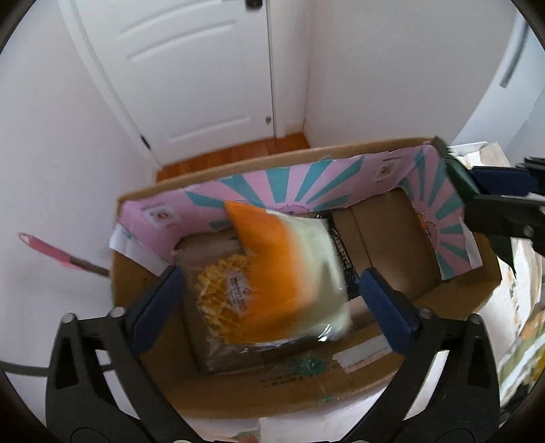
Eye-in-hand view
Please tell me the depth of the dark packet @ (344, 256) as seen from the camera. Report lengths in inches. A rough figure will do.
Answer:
approximately 8 in
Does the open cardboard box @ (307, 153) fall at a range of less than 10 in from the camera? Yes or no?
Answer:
yes
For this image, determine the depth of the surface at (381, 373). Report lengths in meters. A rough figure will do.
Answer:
approximately 0.08 m
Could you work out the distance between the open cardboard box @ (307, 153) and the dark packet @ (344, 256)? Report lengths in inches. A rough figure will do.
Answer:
approximately 5 in
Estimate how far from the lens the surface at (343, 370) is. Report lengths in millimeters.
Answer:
approximately 104 mm
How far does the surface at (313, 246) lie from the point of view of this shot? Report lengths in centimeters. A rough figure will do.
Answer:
approximately 16 cm
